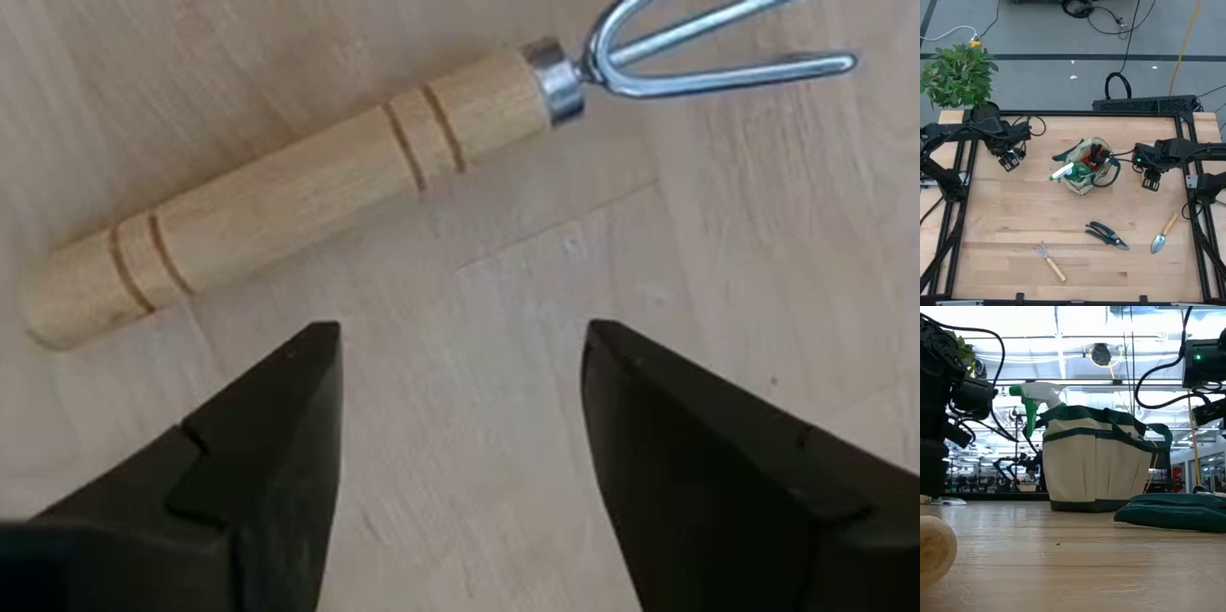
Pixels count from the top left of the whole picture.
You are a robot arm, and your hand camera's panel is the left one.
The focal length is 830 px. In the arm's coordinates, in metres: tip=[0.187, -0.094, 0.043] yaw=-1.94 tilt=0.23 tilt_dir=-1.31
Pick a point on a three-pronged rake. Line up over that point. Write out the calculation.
Three-pronged rake: at (400, 169)
Spot straight below the gripper: (384, 253)
Error right in the image ≈ -0.002 m
Error up in the image ≈ 0.020 m
Image right, in the arm's axes = (cos(yaw), sin(yaw)) = (cos(-1.94), sin(-1.94)) = (-0.361, -0.933)
Image up, in the arm's axes = (-sin(yaw), cos(yaw)) = (0.933, -0.361)
Move = error right · image right + error up · image up = -0.002 · (-0.361, -0.933) + 0.020 · (0.933, -0.361) = (0.019, -0.005) m
Goal = tip + move = (0.187, -0.094) + (0.019, -0.005) = (0.206, -0.099) m
Length of the move = √(0.019² + (-0.005)²) = 0.01965 m
Lined up before the move (within 0.02 m)? 0.01965 < 0.02, so yes
